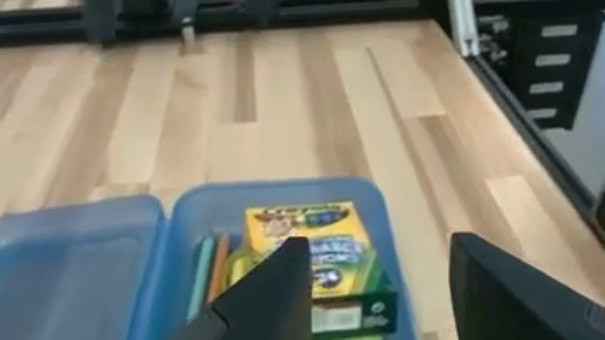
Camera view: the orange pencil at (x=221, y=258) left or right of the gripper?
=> left
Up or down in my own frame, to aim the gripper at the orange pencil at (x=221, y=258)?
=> down
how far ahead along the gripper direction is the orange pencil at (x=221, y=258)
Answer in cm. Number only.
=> 23.1
